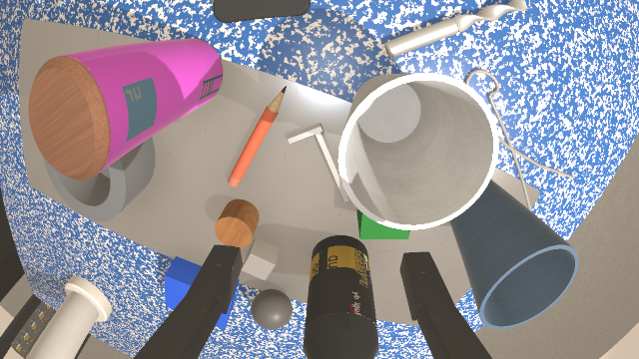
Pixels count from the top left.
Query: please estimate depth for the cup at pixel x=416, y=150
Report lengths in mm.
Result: 194 millimeters
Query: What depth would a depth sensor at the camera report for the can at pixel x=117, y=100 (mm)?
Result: 89 millimeters
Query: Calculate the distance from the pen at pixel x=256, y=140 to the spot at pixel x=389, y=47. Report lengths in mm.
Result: 116 millimeters
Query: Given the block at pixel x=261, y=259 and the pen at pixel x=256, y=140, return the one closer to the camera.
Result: the pen
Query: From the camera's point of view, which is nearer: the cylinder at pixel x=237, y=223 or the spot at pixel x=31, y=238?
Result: the cylinder at pixel x=237, y=223
